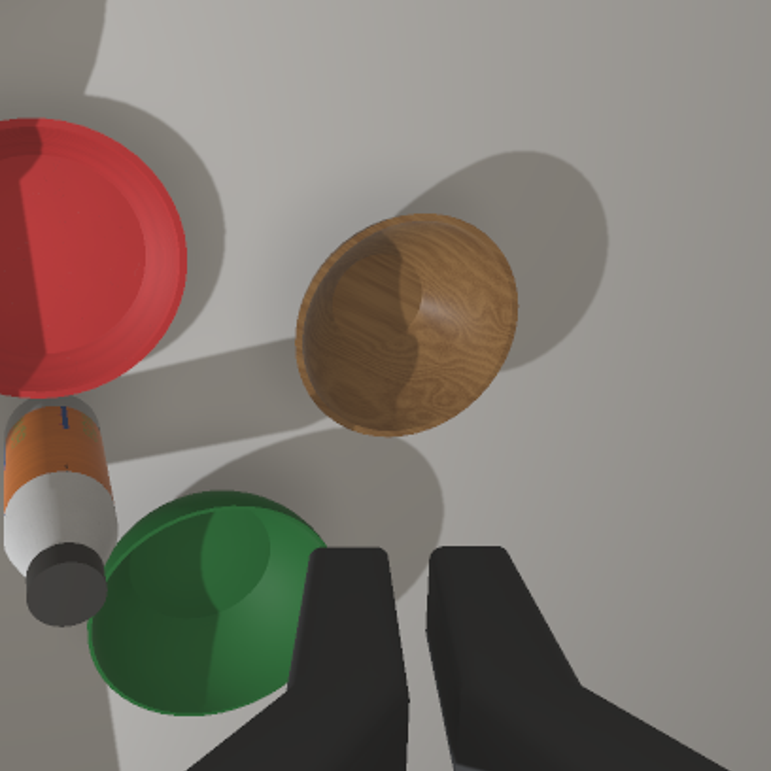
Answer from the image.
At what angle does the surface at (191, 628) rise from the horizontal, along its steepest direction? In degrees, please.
48
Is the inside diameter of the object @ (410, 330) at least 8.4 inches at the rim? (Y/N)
N
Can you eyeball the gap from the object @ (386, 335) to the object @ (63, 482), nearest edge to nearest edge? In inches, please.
4.0
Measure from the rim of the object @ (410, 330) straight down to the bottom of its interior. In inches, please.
1.8
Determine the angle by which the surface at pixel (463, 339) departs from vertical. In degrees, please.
35
